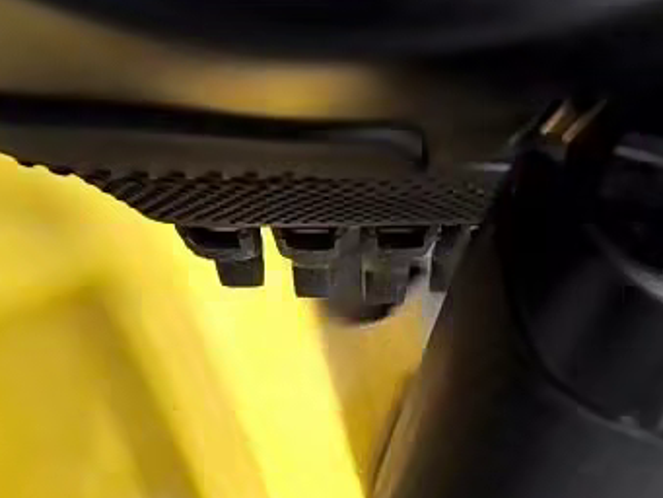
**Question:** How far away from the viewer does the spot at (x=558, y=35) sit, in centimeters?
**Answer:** 5.4 cm

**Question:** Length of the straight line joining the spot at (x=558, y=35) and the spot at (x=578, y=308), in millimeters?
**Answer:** 26 mm

